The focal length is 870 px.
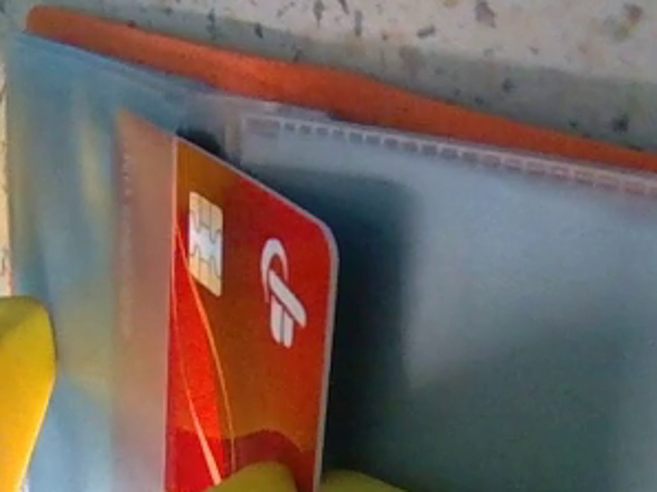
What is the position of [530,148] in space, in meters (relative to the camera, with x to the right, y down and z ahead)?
(0.019, -0.009, 0.081)

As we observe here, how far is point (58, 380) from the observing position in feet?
0.503

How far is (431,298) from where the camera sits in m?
0.086

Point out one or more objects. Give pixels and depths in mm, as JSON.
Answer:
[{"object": "red credit card", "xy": [248, 309], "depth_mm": 96}, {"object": "card holder", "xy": [517, 321], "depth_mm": 79}]

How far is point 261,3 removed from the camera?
0.105m

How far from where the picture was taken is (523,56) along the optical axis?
0.081 metres

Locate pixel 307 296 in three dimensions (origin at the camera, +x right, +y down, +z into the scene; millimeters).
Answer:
(-2, 5, 85)

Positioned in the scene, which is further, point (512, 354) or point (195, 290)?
point (195, 290)

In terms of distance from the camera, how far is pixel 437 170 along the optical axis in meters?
0.083

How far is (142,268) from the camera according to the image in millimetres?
123

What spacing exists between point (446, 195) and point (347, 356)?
0.023 metres

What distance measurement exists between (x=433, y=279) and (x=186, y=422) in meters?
0.046

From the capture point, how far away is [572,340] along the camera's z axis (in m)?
0.076

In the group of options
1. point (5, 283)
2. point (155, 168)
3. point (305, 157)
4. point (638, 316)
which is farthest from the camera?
point (5, 283)

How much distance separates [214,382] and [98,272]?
38mm

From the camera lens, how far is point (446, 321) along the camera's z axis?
8.5 cm

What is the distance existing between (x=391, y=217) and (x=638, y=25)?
1.15 inches

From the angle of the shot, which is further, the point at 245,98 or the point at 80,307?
the point at 80,307
